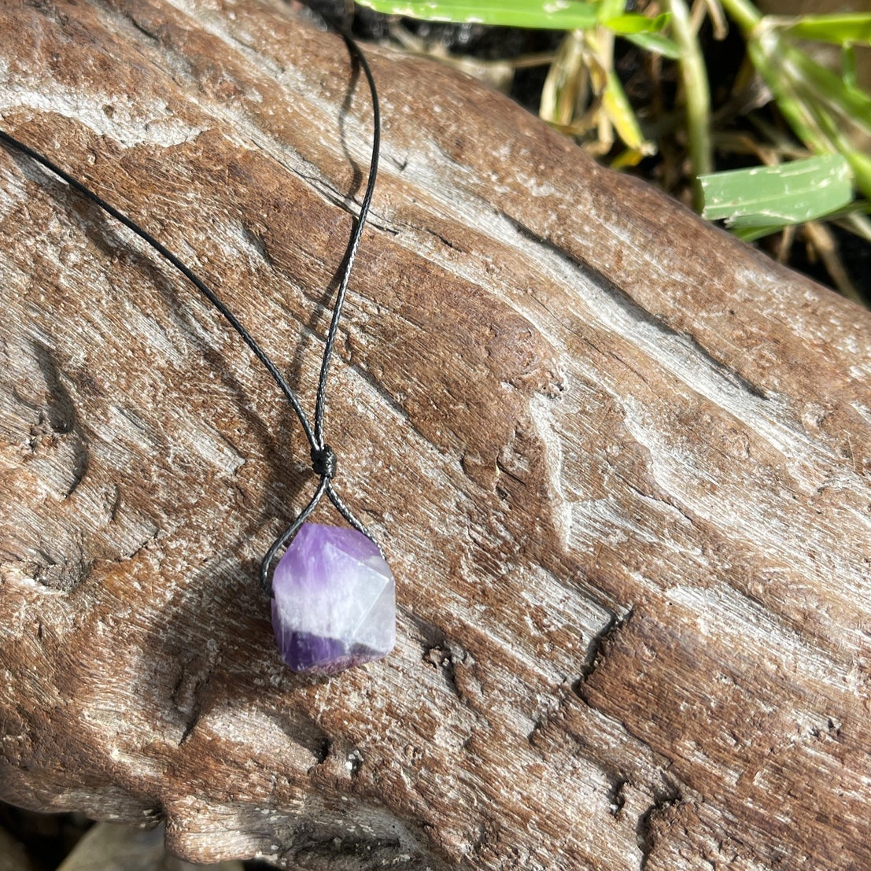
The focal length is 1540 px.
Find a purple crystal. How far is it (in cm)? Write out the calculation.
Position in the image: (333, 600)
Edges: (330, 526), (333, 672)
Size in pixels = sqrt((333 - 330)^2 + (672 - 526)^2) = 146 px
True size: about 1.7 cm
Distance = focal length * true size / size in pixels = 1540 * 1.7 / 146 = 17.9 cm
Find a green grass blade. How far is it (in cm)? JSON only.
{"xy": [496, 7], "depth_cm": 22.4}
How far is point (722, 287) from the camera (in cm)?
20.0
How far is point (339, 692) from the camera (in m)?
0.19
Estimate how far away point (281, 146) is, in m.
0.20
